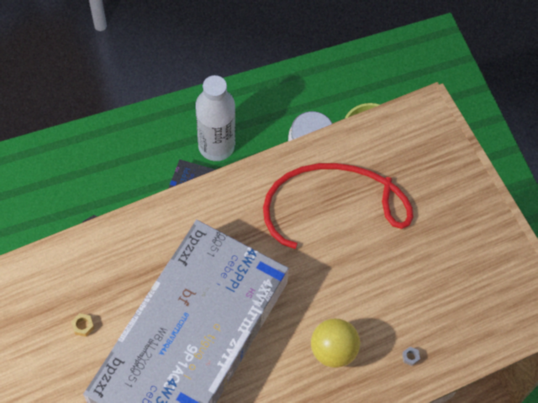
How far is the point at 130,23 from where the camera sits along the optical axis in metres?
2.56

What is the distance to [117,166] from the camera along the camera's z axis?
1.54 meters

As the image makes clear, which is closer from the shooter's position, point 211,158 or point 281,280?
point 281,280

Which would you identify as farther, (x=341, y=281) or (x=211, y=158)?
(x=211, y=158)

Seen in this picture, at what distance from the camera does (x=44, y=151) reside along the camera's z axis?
5.081ft

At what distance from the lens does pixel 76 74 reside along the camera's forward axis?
8.186 ft

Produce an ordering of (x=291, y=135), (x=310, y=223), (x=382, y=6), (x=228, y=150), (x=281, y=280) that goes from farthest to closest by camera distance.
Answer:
1. (x=382, y=6)
2. (x=228, y=150)
3. (x=291, y=135)
4. (x=310, y=223)
5. (x=281, y=280)

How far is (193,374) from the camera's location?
85.7 cm

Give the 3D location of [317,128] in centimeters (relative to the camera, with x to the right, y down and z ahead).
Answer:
(6.3, -9.5, 141.5)

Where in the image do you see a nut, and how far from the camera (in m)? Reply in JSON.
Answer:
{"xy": [407, 359], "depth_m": 0.898}

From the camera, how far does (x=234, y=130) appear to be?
1.51m

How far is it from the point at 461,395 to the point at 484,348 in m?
0.26

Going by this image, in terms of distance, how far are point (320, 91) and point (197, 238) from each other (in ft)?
2.42

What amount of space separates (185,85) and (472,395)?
1.48 m

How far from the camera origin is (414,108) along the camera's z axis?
3.301 ft

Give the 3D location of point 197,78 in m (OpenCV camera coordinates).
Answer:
(-0.164, -0.281, 2.500)

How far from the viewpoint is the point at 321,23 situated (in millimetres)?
2574

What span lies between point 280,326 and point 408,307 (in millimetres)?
110
